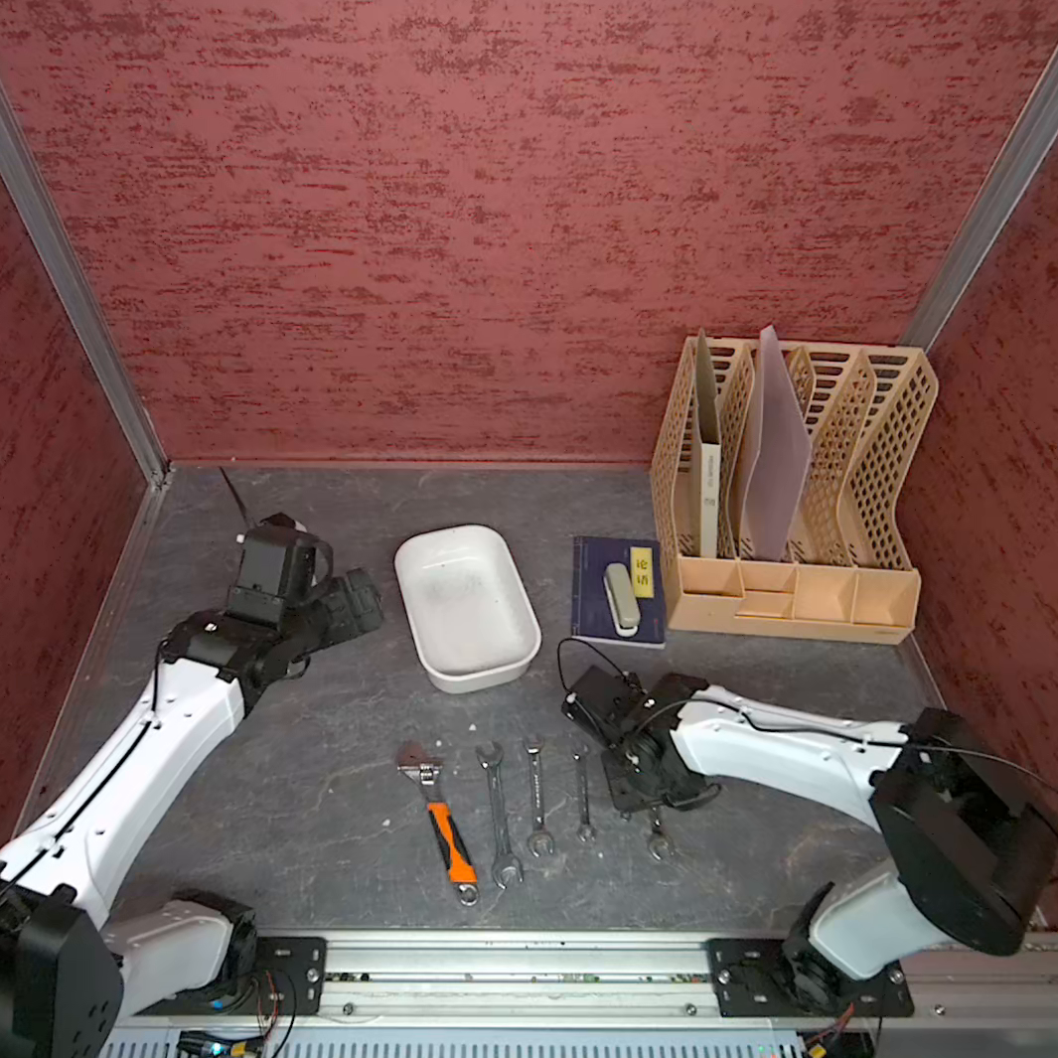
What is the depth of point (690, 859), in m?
0.837
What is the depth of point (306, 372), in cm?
111.6
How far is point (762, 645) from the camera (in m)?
1.020
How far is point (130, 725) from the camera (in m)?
0.497
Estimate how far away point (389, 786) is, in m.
0.885
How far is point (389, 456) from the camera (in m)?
1.266
